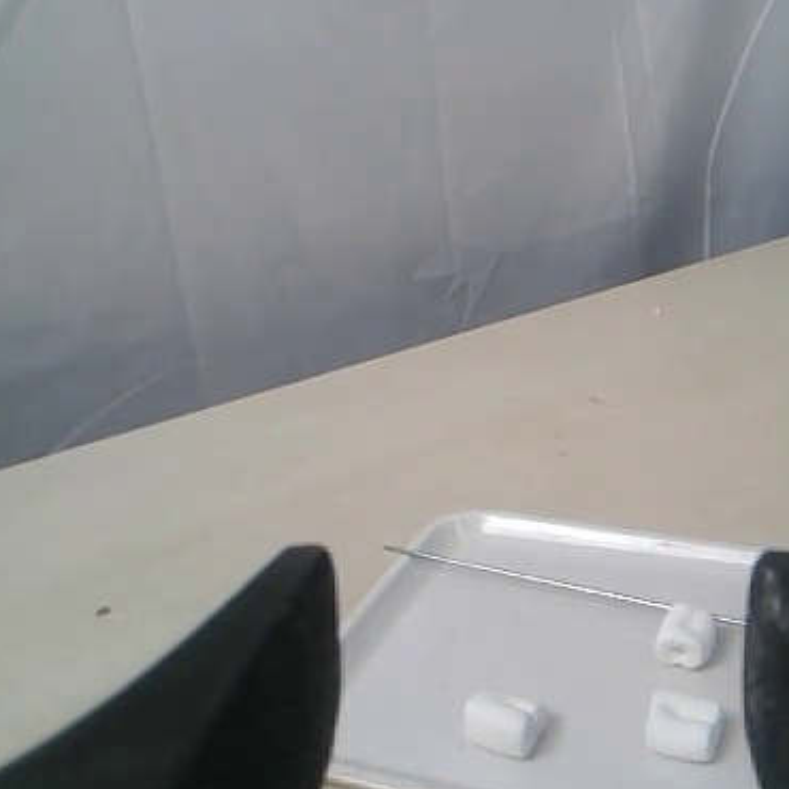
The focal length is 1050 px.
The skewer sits 42.9cm from the gripper's fingertips.
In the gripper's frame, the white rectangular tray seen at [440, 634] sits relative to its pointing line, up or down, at 22.6cm down.
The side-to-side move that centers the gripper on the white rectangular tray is 4.5cm to the left.
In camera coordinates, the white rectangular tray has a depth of 48.5cm.
